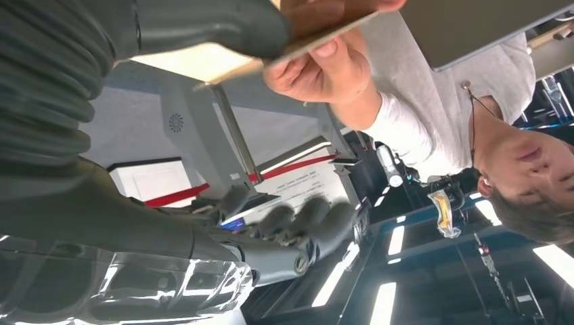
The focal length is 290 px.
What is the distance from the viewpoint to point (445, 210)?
5.824 feet

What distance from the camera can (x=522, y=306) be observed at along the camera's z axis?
1.55 m

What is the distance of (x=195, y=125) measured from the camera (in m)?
1.38

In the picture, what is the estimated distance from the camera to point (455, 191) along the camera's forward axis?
6.154ft
